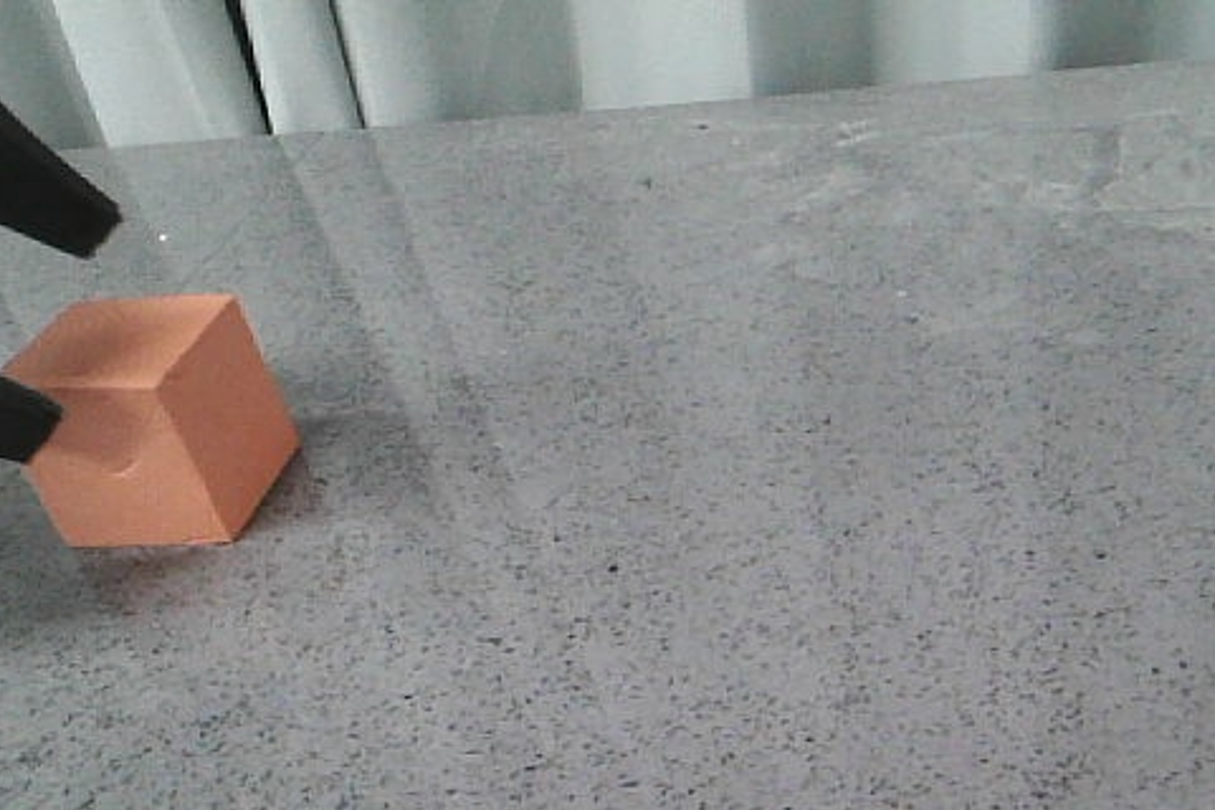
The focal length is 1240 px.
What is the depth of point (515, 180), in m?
0.639
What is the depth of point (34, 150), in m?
0.382
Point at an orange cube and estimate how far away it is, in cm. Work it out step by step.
Position in the image: (173, 441)
Edges: (146, 300), (158, 543)
Size in the image = √((158 − 146)² + (543 − 300)²) = 243 px
True size ≈ 8.1 cm
Distance = focal length × true size ÷ size in the image = 1240 × 8.1 ÷ 243 = 41.3 cm
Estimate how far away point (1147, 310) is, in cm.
48.0
